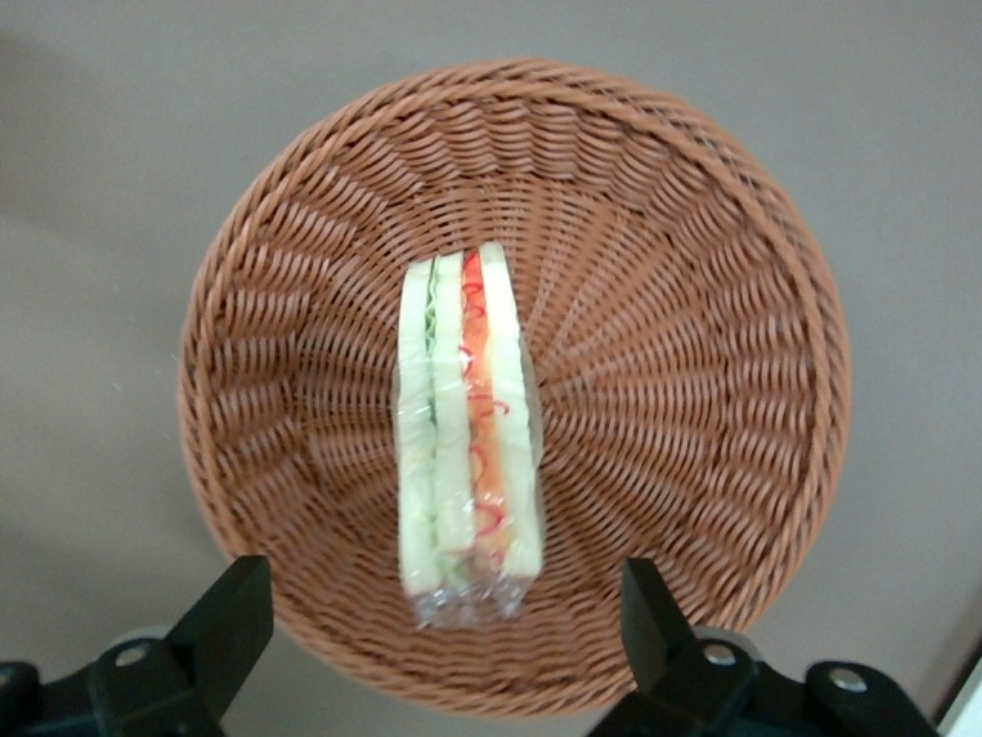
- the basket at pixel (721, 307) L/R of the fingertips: Right.
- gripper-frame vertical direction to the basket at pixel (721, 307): Up.
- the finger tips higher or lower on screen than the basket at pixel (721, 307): Lower.
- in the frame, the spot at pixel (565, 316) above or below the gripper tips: Above.
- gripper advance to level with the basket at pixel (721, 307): 14 centimeters.
